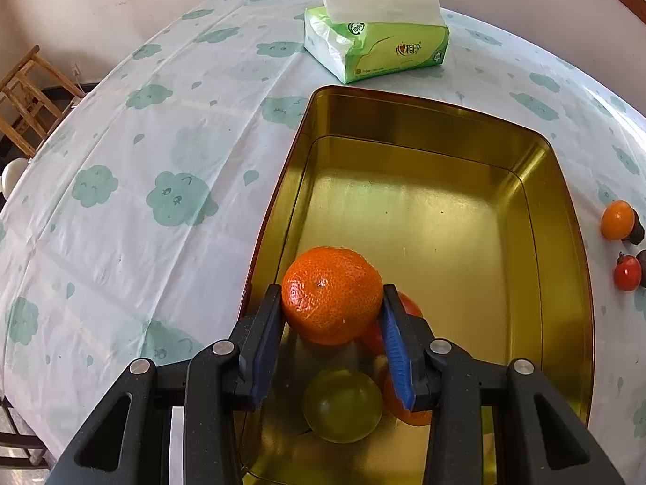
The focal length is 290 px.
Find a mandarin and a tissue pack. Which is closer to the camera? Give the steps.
Mandarin: at (332, 296), depth ≈ 10.0 cm
Tissue pack: at (377, 36), depth ≈ 22.2 cm
Compare the depths: 10.0 < 22.2
Closer to the camera: mandarin
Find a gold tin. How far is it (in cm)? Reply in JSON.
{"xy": [428, 121], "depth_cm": 18.4}
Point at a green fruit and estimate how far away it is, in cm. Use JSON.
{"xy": [342, 405], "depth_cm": 10.2}
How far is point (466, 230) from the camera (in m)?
0.18
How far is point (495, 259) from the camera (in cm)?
17.0
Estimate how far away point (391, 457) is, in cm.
11.2
